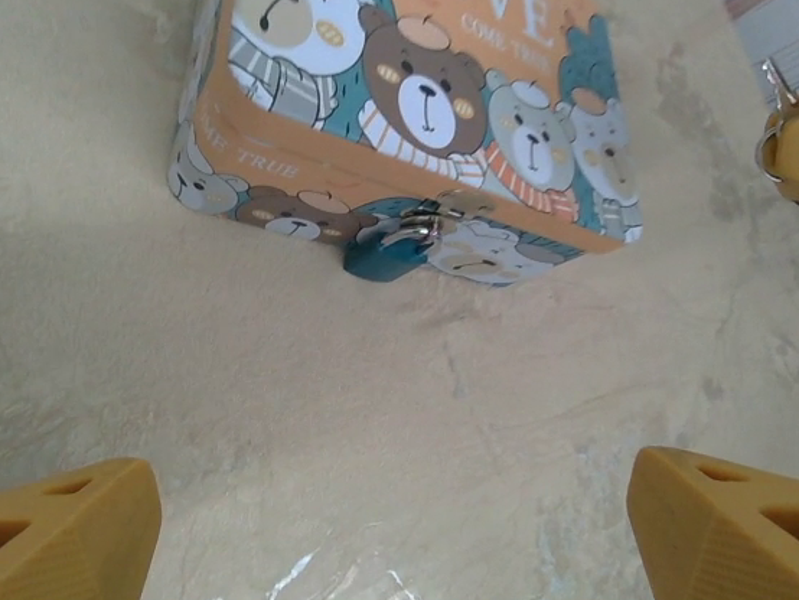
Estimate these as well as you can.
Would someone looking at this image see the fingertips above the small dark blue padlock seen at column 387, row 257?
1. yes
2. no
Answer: 2. no
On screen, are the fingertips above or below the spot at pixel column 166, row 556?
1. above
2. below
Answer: 1. above
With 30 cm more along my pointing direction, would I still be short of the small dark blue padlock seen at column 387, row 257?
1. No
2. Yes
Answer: 1. No
